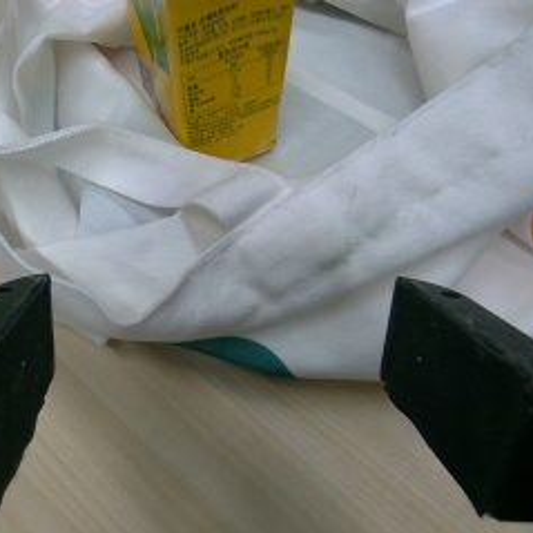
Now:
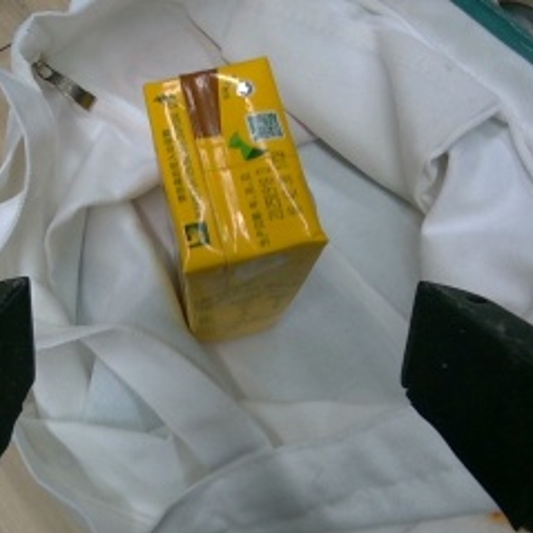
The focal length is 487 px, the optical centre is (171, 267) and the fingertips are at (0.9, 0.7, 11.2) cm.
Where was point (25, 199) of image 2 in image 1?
out of view
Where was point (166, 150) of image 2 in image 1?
out of view
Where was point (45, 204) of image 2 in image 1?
[9, 47]
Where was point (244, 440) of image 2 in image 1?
[259, 186]
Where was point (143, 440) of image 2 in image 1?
[147, 228]
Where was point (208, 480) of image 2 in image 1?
[228, 238]
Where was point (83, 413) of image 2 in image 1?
[76, 234]
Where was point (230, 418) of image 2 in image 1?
[242, 172]
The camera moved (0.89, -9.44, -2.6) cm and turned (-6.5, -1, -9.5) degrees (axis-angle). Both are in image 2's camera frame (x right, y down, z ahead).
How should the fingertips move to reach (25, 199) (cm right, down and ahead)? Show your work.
Same point in image 1: out of view, so can't triangulate
Depth by eye ≈ 19.5 cm
Right of the camera = (x − centre x) × depth ÷ focal length = (25 − 171) × 19.5 ÷ 487 = -5.8 cm
Down from the camera = (y − centre y) × depth ÷ focal length = (199 − 267) × 19.5 ÷ 487 = -2.7 cm
Offset = (right, down, depth) − fingertips = (-5.8, -2.7, 19.5) − (0.9, 0.7, 11.2) = (-6.7, -3.4, 8.3) cm
Between the fingers? no
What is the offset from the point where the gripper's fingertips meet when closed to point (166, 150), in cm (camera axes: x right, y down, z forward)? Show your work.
Same point in image 1: out of view, so can't triangulate
Depth by eye ≈ 13.9 cm
Right of the camera = (x − centre x) × depth ÷ focal length = (166 − 171) × 13.9 ÷ 487 = -0.1 cm
Down from the camera = (y − centre y) × depth ÷ focal length = (150 − 267) × 13.9 ÷ 487 = -3.3 cm
Offset = (right, down, depth) − fingertips = (-0.1, -3.3, 13.9) − (0.9, 0.7, 11.2) = (-1.0, -4.0, 2.7) cm
Between the fingers? no
